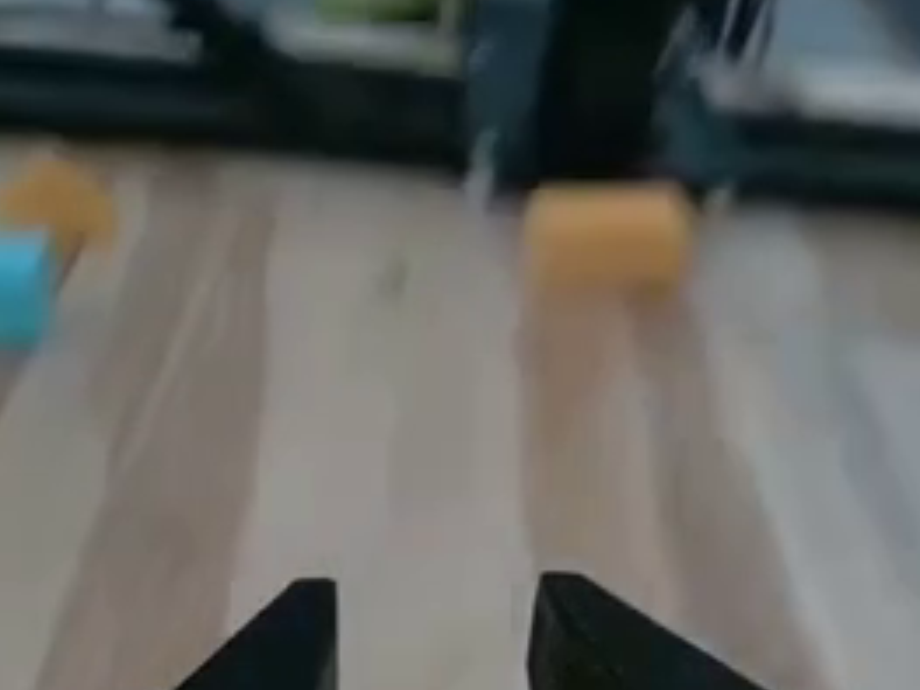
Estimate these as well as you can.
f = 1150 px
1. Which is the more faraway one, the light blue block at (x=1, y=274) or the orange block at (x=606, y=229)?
the orange block
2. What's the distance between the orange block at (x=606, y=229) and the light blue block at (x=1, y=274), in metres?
0.238 metres
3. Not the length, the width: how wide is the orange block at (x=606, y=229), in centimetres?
4.2 centimetres
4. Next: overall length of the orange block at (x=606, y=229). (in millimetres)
68 millimetres
